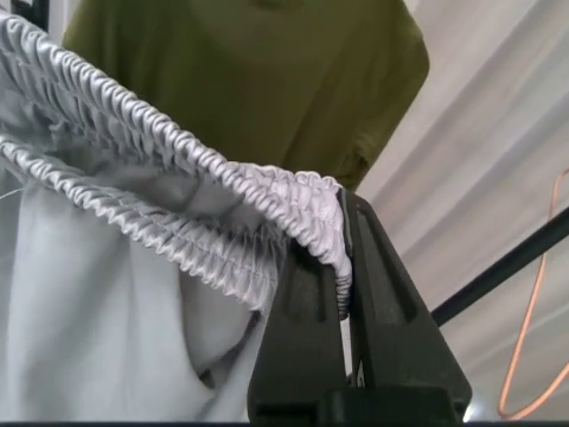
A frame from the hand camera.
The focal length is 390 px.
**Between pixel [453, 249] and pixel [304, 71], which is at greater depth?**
pixel [453, 249]

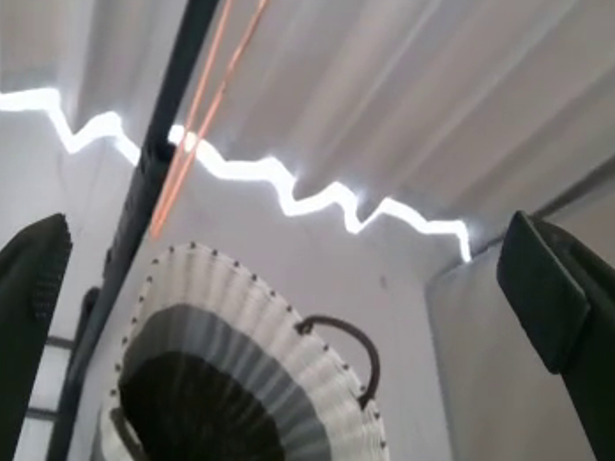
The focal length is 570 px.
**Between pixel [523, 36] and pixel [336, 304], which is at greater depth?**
pixel [336, 304]

